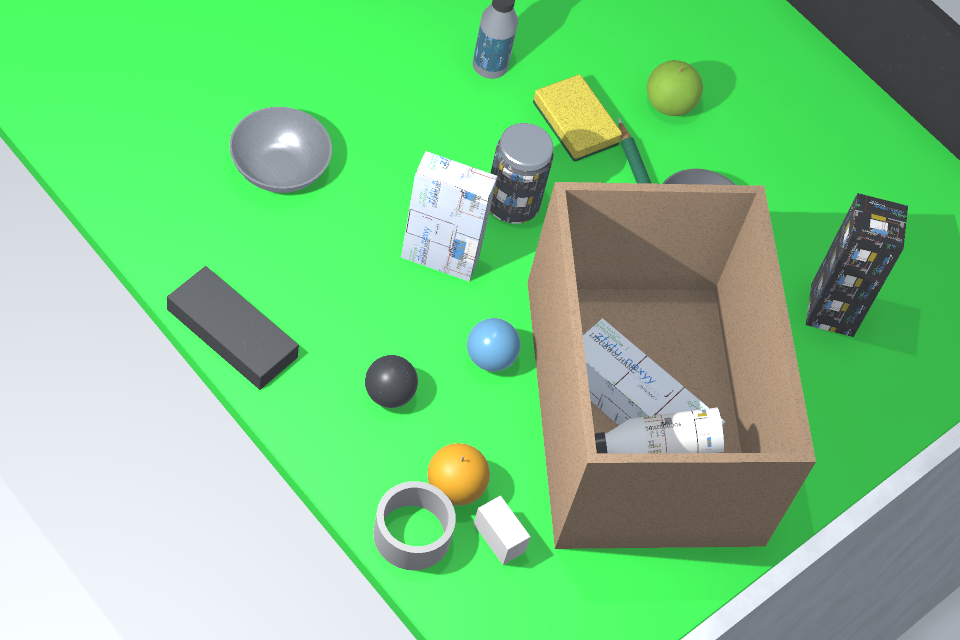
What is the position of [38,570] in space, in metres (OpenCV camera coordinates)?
(-0.684, 0.388, 2.929)

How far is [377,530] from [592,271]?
18.23 inches

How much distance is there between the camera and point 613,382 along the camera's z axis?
2.31 m

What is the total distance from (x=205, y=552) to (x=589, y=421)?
1074 mm

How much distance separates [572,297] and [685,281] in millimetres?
320

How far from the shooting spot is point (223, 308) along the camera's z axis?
7.656 ft

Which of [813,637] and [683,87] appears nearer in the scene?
[813,637]

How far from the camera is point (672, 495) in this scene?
7.066 feet

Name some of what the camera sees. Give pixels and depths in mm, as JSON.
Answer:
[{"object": "bottle", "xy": [495, 39], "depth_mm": 2557}, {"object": "box", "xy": [448, 215], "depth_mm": 2340}]

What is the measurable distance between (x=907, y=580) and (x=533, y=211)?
70.0 centimetres

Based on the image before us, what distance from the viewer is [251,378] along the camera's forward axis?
231.0 centimetres

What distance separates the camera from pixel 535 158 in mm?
2396

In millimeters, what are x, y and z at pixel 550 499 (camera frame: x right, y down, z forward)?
(85, 217, 2283)

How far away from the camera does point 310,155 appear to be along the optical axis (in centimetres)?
250.2

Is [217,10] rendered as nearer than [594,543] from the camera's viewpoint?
No

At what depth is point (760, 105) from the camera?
266.5 centimetres

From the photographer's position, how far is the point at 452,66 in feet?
8.63

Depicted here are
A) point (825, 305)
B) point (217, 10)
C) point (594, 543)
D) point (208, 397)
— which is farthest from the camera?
point (208, 397)
